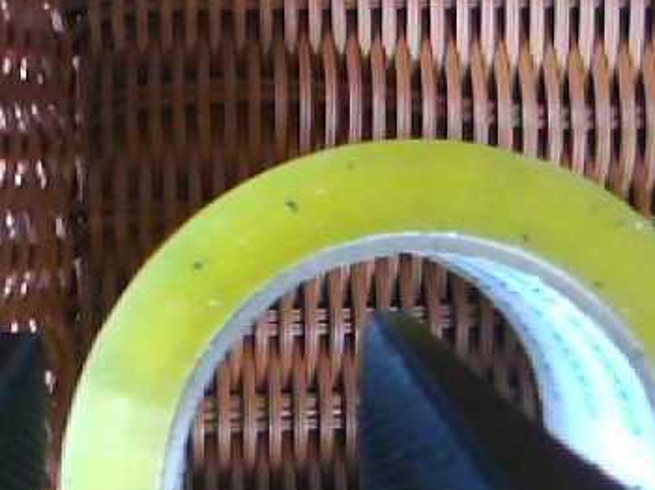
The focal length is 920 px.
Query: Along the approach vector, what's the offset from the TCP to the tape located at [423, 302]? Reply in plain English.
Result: Measured along the approach axis, the fingertips are short of the tape located at [423, 302] by 7 cm.
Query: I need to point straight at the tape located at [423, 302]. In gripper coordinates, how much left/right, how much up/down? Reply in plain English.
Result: To center the tape located at [423, 302] on the tool axis, the gripper moves 4 cm right and 3 cm down.
